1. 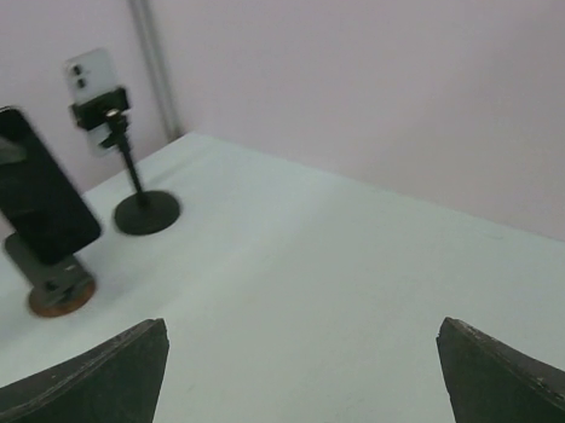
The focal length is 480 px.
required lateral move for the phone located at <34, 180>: left
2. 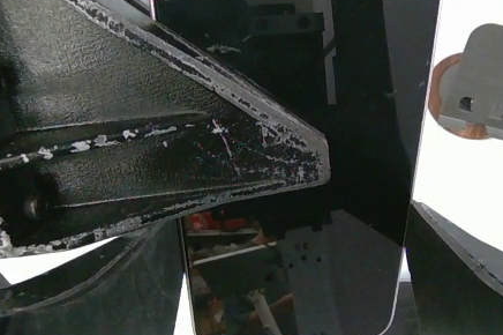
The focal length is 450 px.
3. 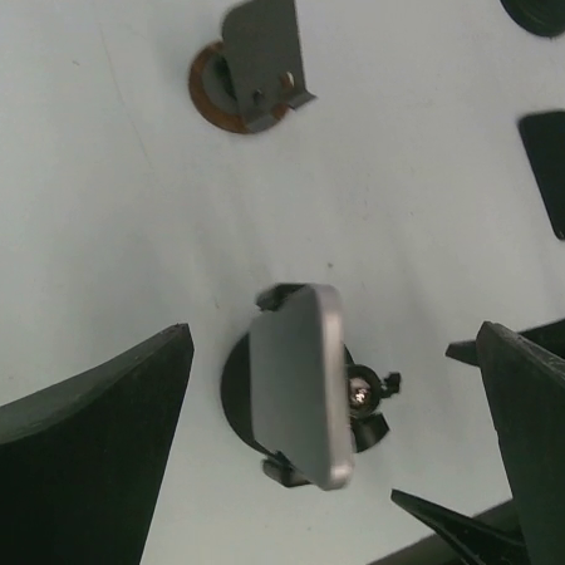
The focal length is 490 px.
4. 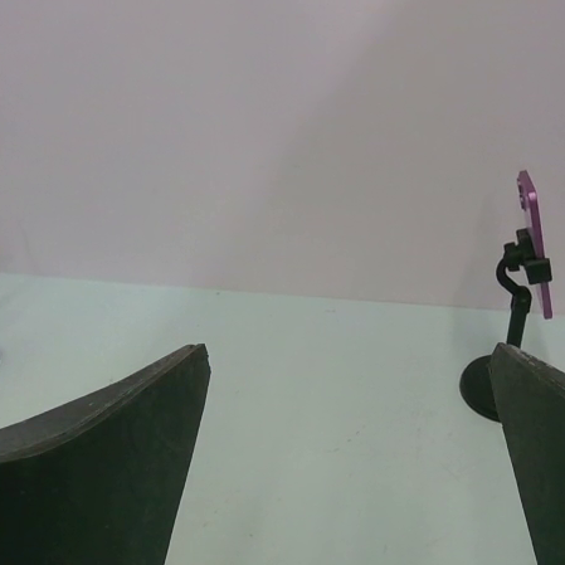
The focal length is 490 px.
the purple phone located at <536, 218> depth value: 45.5 cm
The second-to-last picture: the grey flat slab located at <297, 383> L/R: left
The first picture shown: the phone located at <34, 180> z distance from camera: 45.3 cm
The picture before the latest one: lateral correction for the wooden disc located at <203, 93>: left
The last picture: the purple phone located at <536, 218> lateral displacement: right by 17.3 cm
